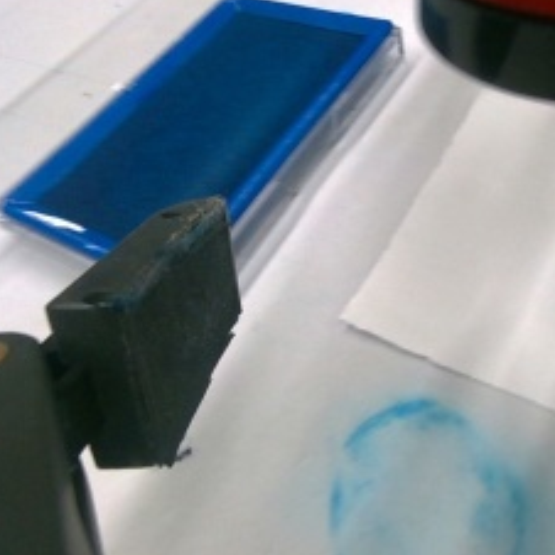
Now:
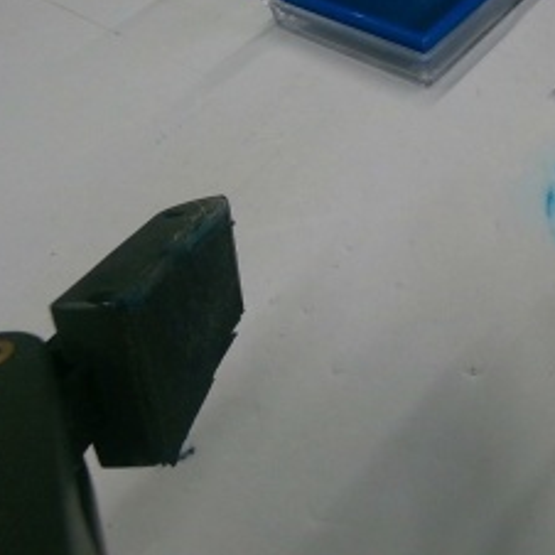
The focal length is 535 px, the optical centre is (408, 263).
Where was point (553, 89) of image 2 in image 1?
[340, 320]
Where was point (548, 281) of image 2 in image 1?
out of view
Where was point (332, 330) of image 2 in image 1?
out of view
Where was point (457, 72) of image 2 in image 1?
hidden
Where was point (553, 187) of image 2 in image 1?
[341, 480]
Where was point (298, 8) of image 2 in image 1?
[24, 229]
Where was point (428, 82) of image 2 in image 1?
hidden
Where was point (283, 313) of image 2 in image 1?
out of view
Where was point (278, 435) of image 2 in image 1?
out of view
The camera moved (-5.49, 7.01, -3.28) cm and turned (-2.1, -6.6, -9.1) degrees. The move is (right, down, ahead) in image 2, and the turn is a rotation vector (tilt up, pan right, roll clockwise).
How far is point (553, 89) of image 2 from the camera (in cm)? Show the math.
In image 1: (340, 320)
Lens distortion: small
Without the rotation = (340, 320) rotated by (2.1, 6.6, 9.1) degrees = (395, 293)
Parallax in y = 293 - 89 = 204 px
Pixels from centre = 293 - 263 = 30 px
Depth = (focal length × move down - pixels from centre × move ahead) / parallax = (535 × 7.01 - 30 × (-3.28)) / 204 = (3750.35 - (-98.4)) / 204 = 3848.75 / 204 = 18.9 cm
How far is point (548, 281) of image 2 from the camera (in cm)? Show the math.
In image 1: out of view, so can't triangulate
Estimated depth ≈ 14.9 cm
